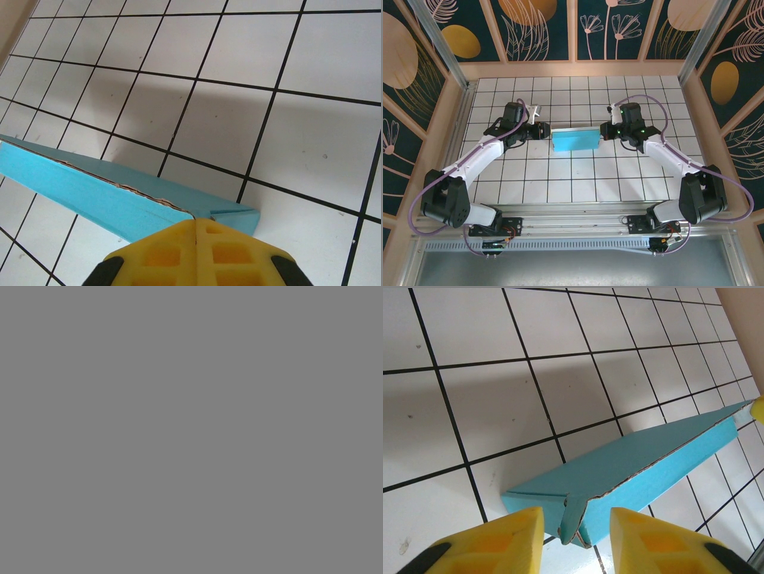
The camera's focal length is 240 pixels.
Question: What's the left-right separation from the fingertips to the box at <89, 187>, in mm?
Answer: 58 to the left

Question: What's the remaining forward stroke to the box at <89, 187>, in mm? Leave out the unit.
Answer: 38

